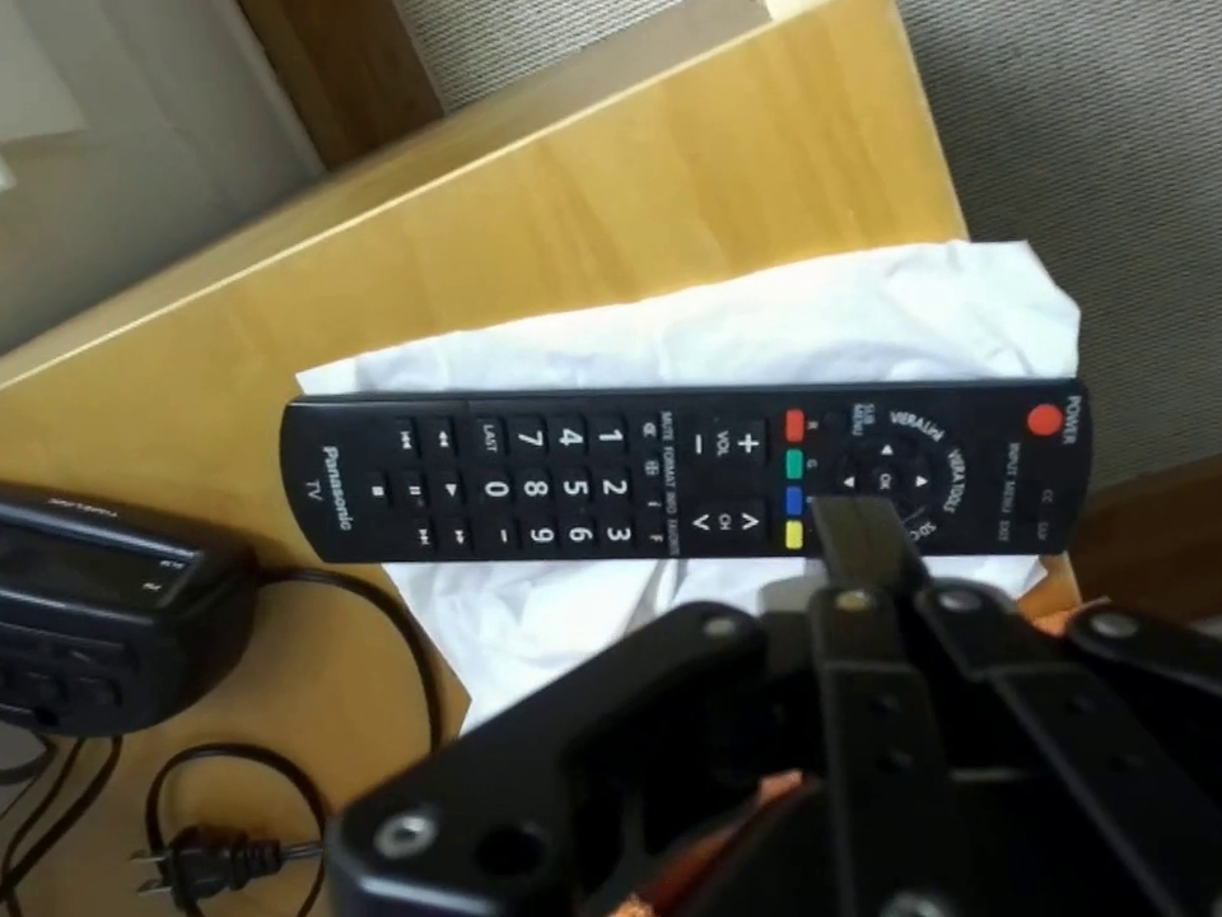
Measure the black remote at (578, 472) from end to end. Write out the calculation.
Actual size ~ 21.3 cm
Endpoints: (283, 476), (1089, 466)
Size in the image = sqrt((1089 - 283)**2 + (476 - 466)**2) = 806 px
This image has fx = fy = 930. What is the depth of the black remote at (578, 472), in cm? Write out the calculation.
Depth = focal length * actual size / size in the image = 930 * 21.3 / 806 = 24.6 cm
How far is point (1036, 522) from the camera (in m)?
0.24
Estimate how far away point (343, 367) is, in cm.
26.6
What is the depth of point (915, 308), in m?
0.24
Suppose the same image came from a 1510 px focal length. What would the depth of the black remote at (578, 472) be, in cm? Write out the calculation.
Depth = focal length * actual size / size in the image = 1510 * 21.3 / 806 = 39.9 cm
